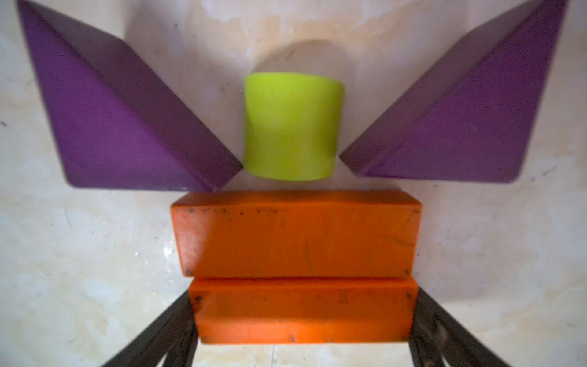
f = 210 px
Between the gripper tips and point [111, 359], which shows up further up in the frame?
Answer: The gripper tips.
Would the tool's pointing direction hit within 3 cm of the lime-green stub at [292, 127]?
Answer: No.
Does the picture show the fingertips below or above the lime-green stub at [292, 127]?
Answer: Below.
